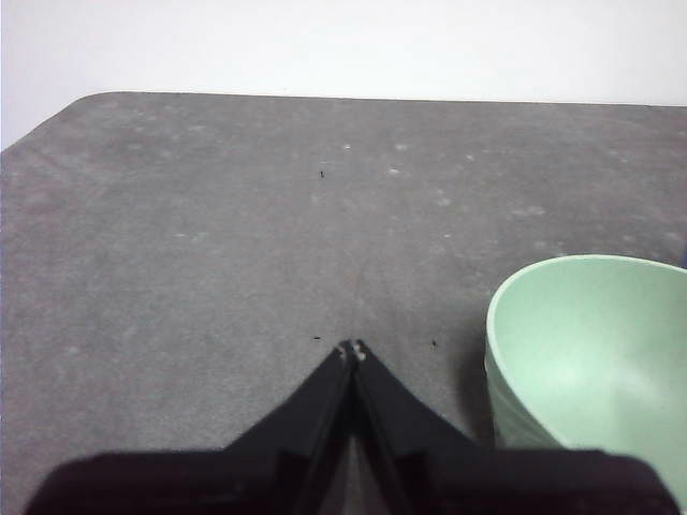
What is the depth separation between point [231, 424] and point [498, 152], the farther of the two?
A. 68.2 centimeters B. 284.9 centimeters C. 139.4 centimeters D. 33.4 centimeters
Answer: D. 33.4 centimeters
ok so point [519, 127] and point [91, 343], which one is further away from the camera in this shot
A. point [519, 127] B. point [91, 343]
Answer: A. point [519, 127]
So how far away from us is point [347, 483] in this picture?
A. 11.8 centimeters B. 22.6 centimeters C. 6.2 centimeters
Answer: B. 22.6 centimeters
the depth at point [672, 450]?
A. 43.4 centimeters B. 79.3 centimeters C. 23.8 centimeters
Answer: C. 23.8 centimeters
